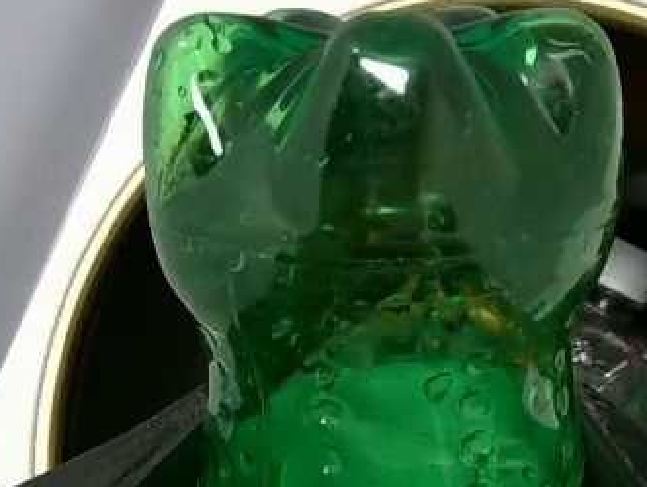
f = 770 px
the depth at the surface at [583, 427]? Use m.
Estimated at 0.112 meters.

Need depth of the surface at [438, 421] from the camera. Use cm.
About 9.8 centimeters.

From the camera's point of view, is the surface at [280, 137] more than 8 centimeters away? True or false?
true

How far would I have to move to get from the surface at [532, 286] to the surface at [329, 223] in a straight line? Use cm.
About 2.8 centimeters apart.

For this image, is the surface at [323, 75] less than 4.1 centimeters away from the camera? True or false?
false

